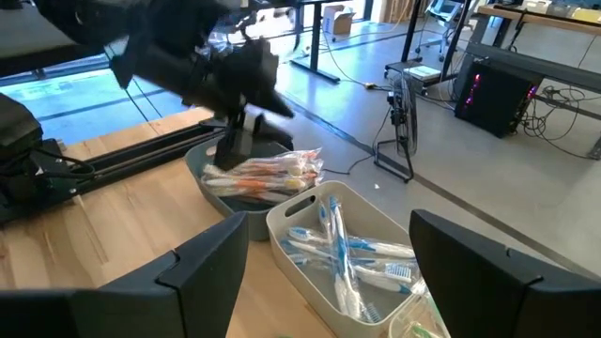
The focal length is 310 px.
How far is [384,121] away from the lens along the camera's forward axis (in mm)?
2552

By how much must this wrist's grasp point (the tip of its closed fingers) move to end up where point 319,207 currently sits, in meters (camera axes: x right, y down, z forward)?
(0.009, 0.041, 0.351)

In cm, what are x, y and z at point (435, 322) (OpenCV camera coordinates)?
(13.4, 16.1, 31.4)

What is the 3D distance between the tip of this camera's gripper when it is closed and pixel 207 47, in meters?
0.273

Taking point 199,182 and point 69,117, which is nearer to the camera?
point 199,182

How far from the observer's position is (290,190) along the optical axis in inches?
18.02

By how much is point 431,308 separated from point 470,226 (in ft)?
5.230

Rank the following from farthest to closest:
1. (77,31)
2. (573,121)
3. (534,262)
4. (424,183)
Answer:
(573,121) > (424,183) > (77,31) > (534,262)

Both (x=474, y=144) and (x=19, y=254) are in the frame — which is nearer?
(x=19, y=254)

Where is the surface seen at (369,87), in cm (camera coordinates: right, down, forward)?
(64.1, -82.4, 310.1)

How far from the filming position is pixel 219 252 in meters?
0.076

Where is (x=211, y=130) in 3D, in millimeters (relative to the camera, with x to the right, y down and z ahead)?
(-216, -85, 690)

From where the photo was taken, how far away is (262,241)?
469 mm

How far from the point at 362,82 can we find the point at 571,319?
3279 mm

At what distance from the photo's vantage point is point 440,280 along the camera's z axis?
0.086 meters

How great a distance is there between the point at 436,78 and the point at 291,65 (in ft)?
5.172

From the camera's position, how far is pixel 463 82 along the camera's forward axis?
2.728m

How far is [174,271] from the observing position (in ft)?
0.206

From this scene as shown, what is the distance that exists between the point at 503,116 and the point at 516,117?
8.9 cm

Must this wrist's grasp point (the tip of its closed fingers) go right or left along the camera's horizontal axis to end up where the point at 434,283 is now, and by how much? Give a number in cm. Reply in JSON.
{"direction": "right", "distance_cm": 2.7}

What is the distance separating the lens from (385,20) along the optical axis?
5.092 m

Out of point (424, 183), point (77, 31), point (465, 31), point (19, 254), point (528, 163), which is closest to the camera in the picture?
point (77, 31)

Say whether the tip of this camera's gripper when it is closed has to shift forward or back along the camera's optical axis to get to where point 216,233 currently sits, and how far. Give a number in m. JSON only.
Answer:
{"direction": "back", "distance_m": 0.026}

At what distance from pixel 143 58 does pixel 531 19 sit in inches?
113.58

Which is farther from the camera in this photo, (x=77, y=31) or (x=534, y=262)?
(x=77, y=31)

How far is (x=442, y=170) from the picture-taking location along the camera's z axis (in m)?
2.102

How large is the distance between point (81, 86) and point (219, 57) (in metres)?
3.213
